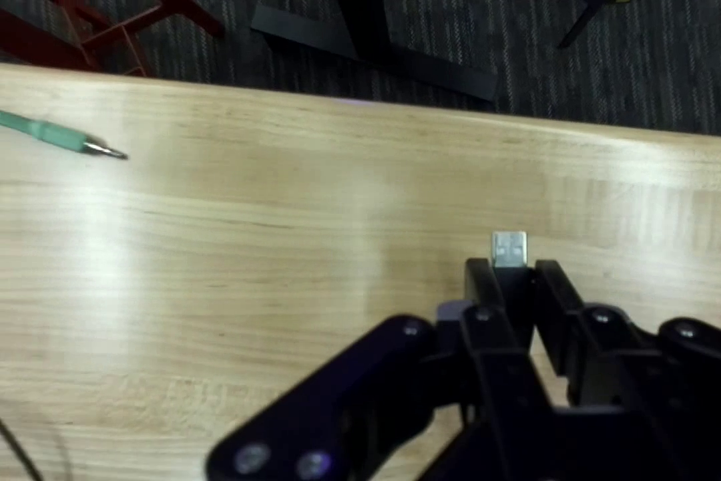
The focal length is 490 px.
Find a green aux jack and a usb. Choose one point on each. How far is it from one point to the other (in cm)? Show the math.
Green aux jack: pixel (63, 135), depth ~ 20.8 cm
Usb: pixel (510, 248), depth ~ 16.9 cm
Gap in the image plane ~ 18.9 cm
Depth gap = 20.8 - 16.9 = 3.9 cm
Straight-line distance = sqrt(gap in the image plane**2 + depth gap**2) = sqrt(18.9**2 + 3.9**2) = 19.3 cm
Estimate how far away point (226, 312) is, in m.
0.217
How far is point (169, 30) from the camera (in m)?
1.205
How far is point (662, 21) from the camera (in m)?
1.230
